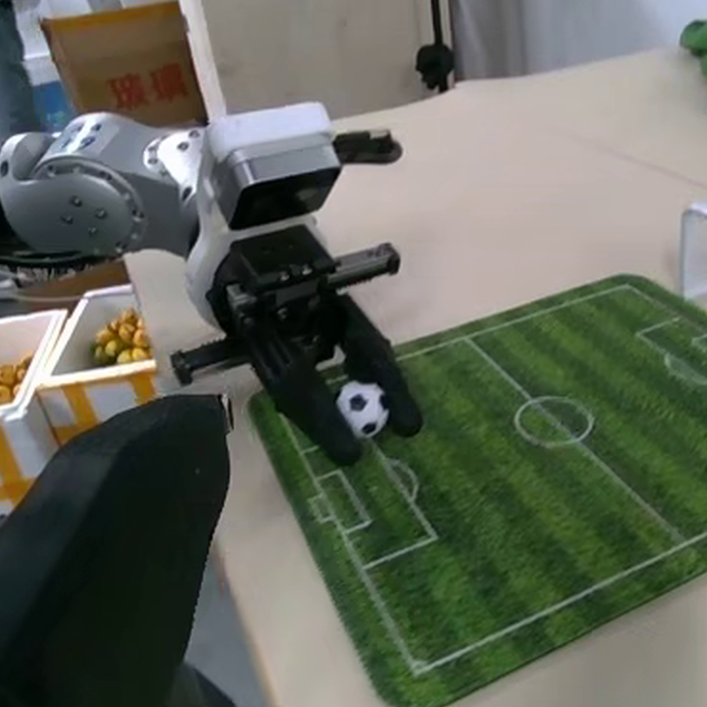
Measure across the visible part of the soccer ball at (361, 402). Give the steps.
True size ≈ 2.2 cm
Opposite edges: (351, 382), (376, 431)
Size in the image = √((376 - 351)² + (431 - 382)²) = 55 px
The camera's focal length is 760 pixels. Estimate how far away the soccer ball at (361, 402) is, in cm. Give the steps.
Depth = focal length × true size / size in the image = 760 × 2.2 / 55 = 30.4 cm
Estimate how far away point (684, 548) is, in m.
0.267
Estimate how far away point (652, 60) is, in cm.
95.8
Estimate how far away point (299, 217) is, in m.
0.326
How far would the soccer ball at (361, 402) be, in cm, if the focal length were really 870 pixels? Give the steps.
Depth = focal length × true size / size in the image = 870 × 2.2 / 55 = 34.8 cm
